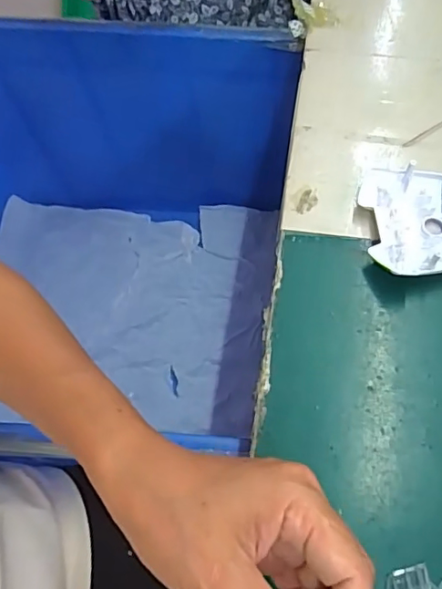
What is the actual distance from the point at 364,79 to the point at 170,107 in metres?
0.324

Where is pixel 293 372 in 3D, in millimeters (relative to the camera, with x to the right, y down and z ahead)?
(51, 53, 353)

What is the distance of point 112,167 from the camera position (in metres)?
0.840

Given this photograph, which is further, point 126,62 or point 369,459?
point 126,62

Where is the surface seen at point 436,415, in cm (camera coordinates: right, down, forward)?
(14.2, 8.0, 32.8)

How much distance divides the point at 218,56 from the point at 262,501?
1.820 feet

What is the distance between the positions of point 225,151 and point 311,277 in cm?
44.5

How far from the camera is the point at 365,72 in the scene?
479mm

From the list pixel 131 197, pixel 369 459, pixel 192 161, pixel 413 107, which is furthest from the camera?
pixel 131 197

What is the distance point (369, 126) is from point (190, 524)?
0.361m

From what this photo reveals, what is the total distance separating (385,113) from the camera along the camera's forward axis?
450 mm

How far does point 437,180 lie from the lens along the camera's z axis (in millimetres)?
395

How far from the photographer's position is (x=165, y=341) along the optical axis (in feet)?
2.627

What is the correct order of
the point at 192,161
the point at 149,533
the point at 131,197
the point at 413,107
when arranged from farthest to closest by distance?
the point at 131,197
the point at 192,161
the point at 413,107
the point at 149,533

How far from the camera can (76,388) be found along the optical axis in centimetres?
26.7

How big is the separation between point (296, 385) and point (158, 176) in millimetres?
571

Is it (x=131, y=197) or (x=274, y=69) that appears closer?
(x=274, y=69)

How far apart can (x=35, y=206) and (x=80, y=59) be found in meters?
0.322

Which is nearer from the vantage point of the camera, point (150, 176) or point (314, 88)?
point (314, 88)

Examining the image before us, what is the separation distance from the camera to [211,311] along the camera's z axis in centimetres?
81.4

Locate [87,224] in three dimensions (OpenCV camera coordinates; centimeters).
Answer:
(-21.9, -11.7, 91.8)

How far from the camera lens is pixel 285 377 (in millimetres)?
353

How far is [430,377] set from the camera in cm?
34.0
